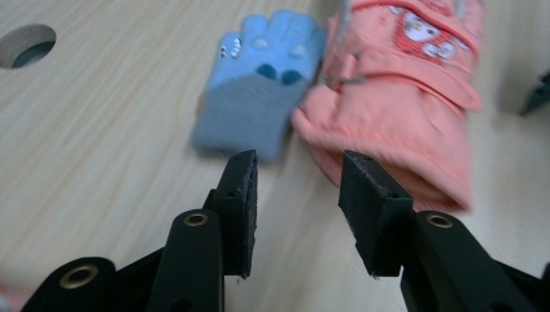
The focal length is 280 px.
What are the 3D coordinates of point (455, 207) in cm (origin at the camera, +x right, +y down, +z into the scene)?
(8.8, 2.5, 13.5)

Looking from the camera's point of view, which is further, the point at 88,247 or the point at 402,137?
the point at 88,247

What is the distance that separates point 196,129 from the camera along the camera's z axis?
0.176 meters

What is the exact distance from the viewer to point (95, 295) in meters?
0.051

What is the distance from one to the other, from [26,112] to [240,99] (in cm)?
15.3

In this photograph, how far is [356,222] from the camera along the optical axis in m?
0.088

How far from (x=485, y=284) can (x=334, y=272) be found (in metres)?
0.101

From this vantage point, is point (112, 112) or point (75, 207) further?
point (112, 112)

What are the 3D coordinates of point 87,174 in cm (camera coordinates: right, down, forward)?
(-11.6, 1.2, 17.4)

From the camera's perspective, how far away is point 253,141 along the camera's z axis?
16.8 cm

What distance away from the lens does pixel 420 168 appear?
11.9cm

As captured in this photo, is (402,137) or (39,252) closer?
(402,137)

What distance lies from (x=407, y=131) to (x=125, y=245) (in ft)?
0.514

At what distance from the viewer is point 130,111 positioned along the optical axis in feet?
0.634

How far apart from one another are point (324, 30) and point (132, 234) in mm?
191

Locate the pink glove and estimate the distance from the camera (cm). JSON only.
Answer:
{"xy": [396, 109], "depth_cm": 12.8}

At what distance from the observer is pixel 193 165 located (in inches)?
6.86

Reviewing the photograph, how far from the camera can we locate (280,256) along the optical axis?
150mm
